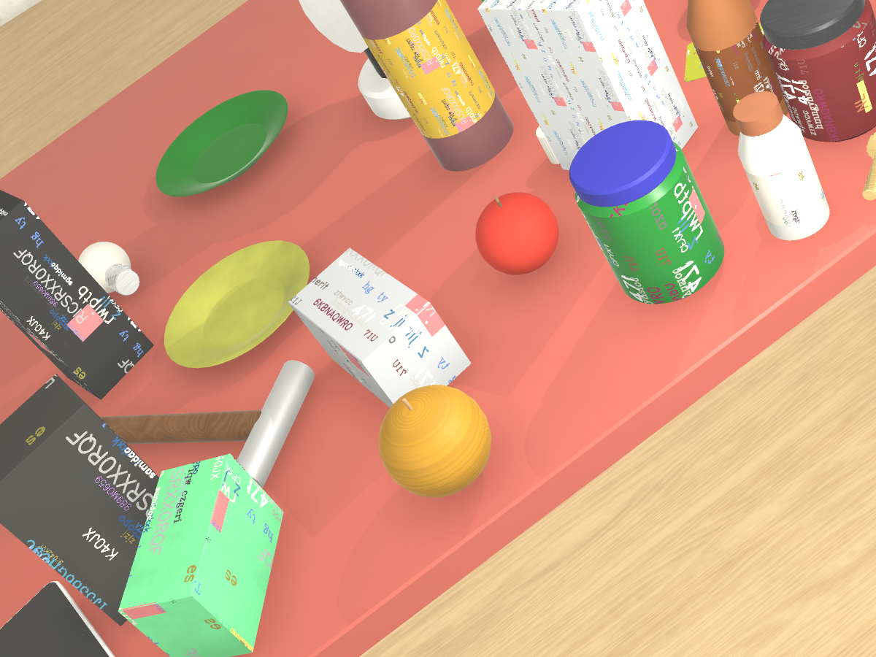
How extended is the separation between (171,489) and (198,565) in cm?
8.5

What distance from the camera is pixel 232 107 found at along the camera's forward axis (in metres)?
1.42

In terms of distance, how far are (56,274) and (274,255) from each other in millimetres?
193

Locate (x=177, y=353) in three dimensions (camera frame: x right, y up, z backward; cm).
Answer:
(-23.0, -2.2, -114.6)

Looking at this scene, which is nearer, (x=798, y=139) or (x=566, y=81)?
(x=798, y=139)

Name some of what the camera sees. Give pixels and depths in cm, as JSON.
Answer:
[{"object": "bulb", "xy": [110, 268], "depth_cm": 125.9}, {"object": "plate", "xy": [222, 143], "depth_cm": 140.2}]

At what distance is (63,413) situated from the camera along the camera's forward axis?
0.89 meters

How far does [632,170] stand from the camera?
33.85 inches

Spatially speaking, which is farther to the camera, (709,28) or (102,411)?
(102,411)

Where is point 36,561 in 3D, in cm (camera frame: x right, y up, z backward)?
(-33.0, -19.1, -106.4)

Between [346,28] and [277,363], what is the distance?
334 mm

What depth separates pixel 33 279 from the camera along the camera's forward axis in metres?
1.11

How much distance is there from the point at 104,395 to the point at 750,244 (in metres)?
0.60

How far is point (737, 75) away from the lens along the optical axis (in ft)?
3.18

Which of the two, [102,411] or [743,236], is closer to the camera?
[743,236]

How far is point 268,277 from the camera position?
3.880ft

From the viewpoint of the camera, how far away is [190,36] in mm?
3437

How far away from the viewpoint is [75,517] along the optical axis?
91.0cm
